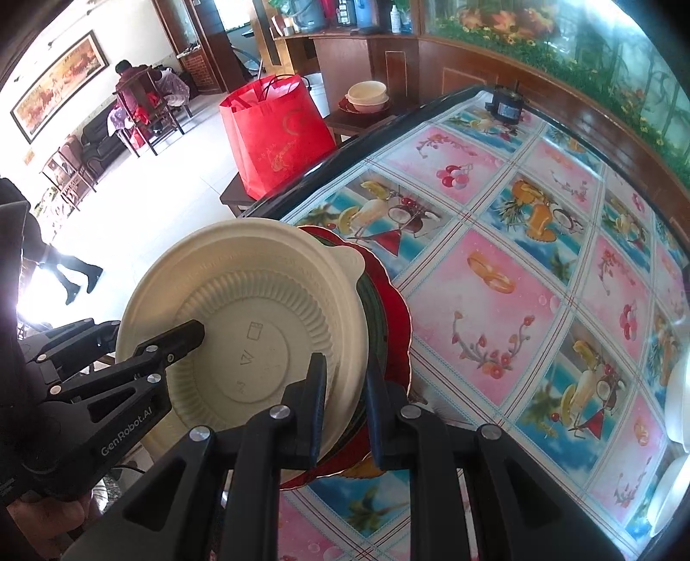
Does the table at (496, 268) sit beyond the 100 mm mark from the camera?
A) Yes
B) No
A) Yes

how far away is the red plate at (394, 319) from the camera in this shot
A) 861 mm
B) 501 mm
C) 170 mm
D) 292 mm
C) 170 mm

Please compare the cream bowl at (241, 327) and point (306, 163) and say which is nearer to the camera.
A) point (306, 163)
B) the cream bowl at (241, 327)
B) the cream bowl at (241, 327)

